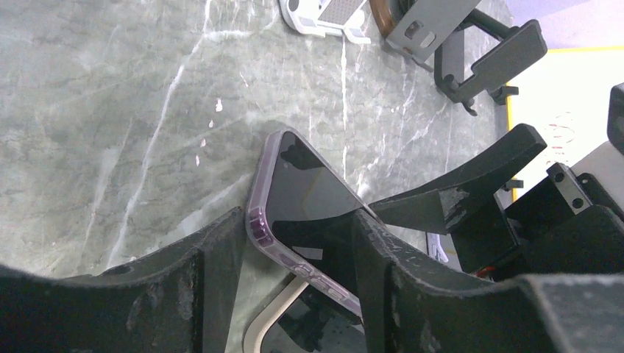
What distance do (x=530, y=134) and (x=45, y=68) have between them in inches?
9.62

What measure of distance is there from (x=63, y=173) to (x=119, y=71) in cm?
4.5

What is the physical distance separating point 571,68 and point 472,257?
47.2 cm

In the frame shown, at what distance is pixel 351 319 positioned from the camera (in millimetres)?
203

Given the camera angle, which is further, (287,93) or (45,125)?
(287,93)

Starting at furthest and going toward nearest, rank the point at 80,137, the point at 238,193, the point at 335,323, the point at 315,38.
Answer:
the point at 315,38, the point at 335,323, the point at 238,193, the point at 80,137

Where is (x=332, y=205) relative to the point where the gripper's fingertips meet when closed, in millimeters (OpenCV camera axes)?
(17, -3, 22)

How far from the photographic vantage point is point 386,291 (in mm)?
80

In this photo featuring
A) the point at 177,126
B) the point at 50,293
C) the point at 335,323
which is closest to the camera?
the point at 50,293

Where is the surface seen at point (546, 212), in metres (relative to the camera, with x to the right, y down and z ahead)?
(0.150, 0.021, 0.201)

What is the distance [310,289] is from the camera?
180 millimetres

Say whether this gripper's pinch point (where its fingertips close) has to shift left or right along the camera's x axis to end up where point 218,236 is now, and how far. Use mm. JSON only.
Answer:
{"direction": "left", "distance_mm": 25}

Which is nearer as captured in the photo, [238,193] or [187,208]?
[187,208]

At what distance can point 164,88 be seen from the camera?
0.458 feet

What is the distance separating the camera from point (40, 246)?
0.106 meters

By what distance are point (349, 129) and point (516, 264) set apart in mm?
144

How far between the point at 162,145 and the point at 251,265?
74mm

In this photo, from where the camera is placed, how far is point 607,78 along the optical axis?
0.497 m

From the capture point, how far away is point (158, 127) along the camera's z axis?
0.449 feet

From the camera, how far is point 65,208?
0.111 m

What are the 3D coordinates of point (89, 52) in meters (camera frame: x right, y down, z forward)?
(-0.085, -0.048, 0.120)

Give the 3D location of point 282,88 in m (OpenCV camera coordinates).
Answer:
(-0.017, -0.054, 0.190)

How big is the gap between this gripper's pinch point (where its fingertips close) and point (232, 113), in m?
0.063

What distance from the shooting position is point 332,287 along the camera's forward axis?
0.154 metres

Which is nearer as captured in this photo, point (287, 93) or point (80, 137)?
point (80, 137)

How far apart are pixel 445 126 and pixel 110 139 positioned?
34.5 cm

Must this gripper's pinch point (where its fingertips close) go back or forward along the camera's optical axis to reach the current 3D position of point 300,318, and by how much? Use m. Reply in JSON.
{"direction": "forward", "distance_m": 0.024}
